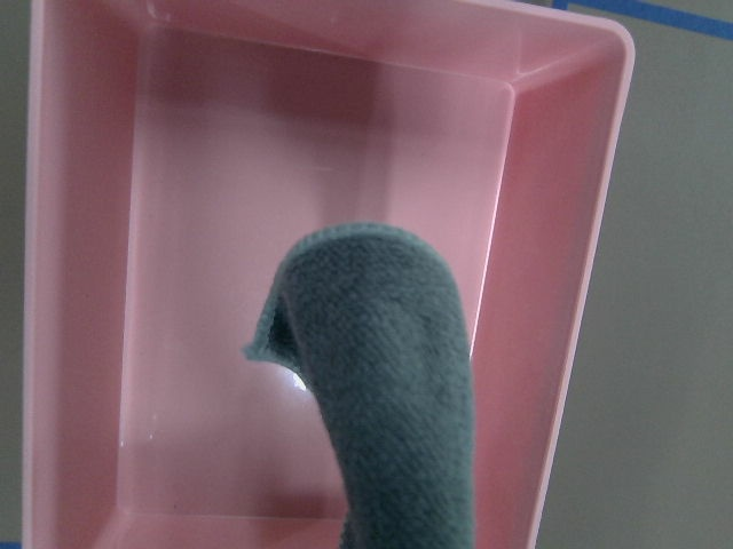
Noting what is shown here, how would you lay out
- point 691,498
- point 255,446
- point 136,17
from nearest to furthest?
point 136,17
point 255,446
point 691,498

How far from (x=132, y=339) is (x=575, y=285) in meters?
0.258

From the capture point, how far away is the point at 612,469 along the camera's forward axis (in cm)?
39.5

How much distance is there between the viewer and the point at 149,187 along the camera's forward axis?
12.24 inches

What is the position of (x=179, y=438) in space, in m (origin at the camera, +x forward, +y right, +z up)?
(0.343, -0.122, -0.108)

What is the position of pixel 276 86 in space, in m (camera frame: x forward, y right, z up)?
(0.310, -0.053, 0.109)

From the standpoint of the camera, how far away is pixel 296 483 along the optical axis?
36.0 centimetres

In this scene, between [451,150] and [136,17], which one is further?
[451,150]

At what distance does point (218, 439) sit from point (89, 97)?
0.218 metres

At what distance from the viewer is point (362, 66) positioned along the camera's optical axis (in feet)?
1.031

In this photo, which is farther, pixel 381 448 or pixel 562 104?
pixel 562 104

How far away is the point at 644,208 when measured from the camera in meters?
0.359

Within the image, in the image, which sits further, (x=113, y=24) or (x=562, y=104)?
(x=562, y=104)

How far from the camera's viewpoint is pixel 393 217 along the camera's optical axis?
1.098 ft

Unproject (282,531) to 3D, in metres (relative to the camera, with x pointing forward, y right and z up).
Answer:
(0.357, -0.058, -0.175)

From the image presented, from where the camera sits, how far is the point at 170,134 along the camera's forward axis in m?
0.307

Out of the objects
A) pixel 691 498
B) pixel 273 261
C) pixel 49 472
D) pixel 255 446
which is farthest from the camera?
pixel 691 498

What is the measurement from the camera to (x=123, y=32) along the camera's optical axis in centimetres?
27.1

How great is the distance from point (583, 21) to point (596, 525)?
357 millimetres

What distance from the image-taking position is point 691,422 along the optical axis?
39.7 centimetres

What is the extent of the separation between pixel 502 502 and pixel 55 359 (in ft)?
0.817

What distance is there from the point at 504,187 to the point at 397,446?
8.81 inches

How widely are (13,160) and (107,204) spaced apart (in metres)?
0.074
